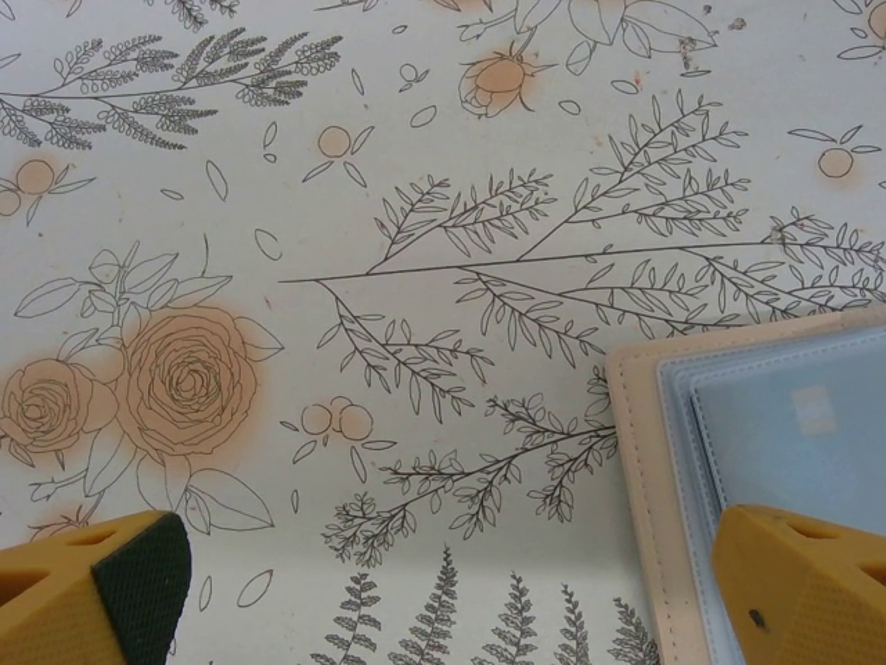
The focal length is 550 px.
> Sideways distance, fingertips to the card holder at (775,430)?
About 8.0 cm right.
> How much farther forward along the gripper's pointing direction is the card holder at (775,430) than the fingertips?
4.0 cm forward.
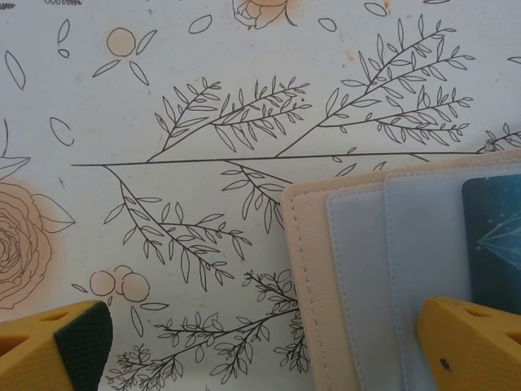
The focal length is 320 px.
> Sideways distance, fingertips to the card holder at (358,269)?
About 2.9 cm right.
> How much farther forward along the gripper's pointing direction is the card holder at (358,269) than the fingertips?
0.9 cm forward.
